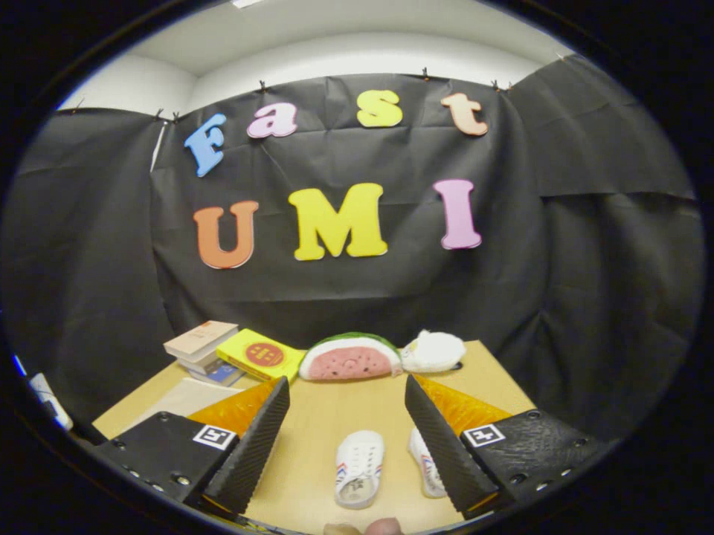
<question>the camera and the point at 321,449 less than 80 centimeters apart? (Y/N)</question>
<answer>Y</answer>
<question>Quick one: depth of the point at 247,123? Answer in a sentence.</question>
<answer>Seen from the camera, the point at 247,123 lies at a depth of 89.5 centimeters.</answer>
<question>What's the range from the camera to the point at 440,192? Answer in a sentence.</question>
<answer>The depth of the point at 440,192 is 86.3 centimeters.</answer>
<question>what depth is the point at 255,206 at
Answer in a sentence.</question>
<answer>Seen from the camera, the point at 255,206 lies at a depth of 94.6 centimeters.</answer>
